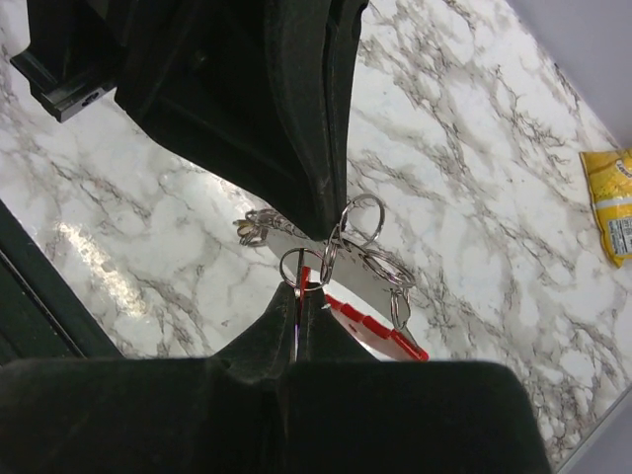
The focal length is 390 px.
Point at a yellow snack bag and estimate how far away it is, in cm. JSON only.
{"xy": [608, 168], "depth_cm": 53.1}
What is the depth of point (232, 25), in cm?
8.9
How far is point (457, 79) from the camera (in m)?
0.54
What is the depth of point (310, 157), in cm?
11.2
